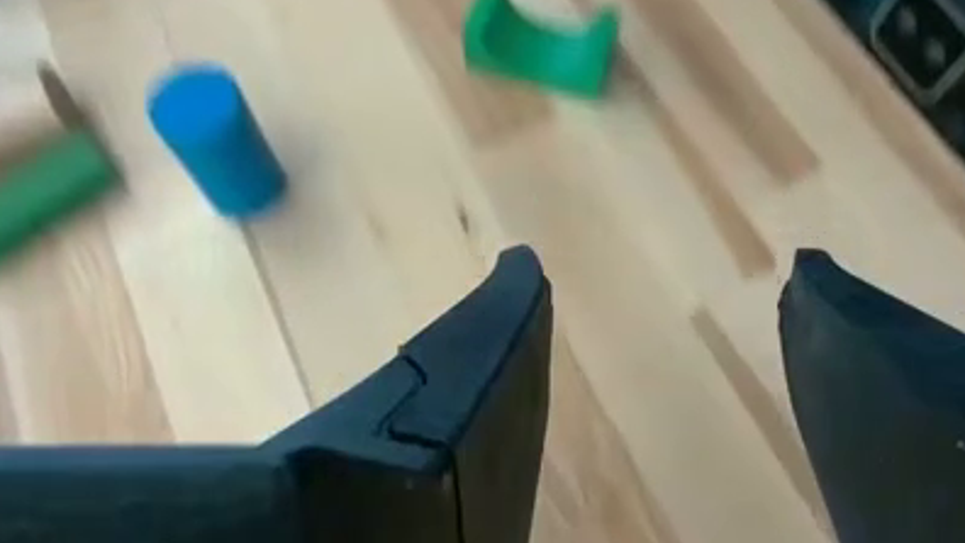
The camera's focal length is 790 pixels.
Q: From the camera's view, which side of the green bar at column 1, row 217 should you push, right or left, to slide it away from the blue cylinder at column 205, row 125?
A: right
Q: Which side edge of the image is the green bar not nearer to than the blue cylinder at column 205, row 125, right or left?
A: right
